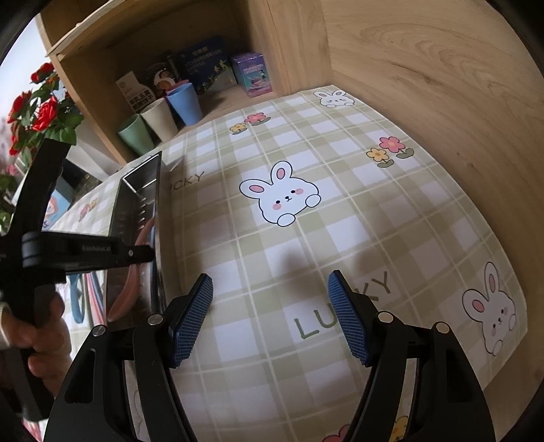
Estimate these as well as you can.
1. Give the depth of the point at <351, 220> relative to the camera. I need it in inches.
8.0 inches
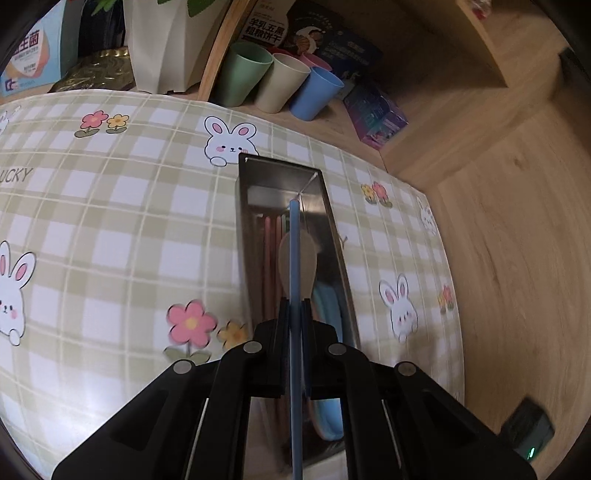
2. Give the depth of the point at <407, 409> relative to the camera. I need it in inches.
2.0 inches
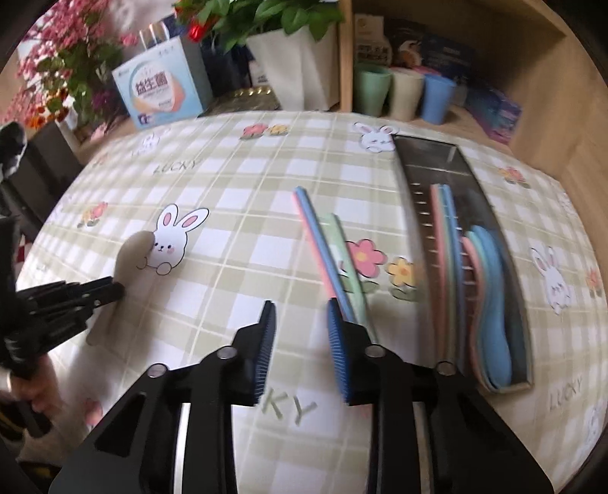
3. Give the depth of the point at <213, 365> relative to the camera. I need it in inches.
2.8 inches
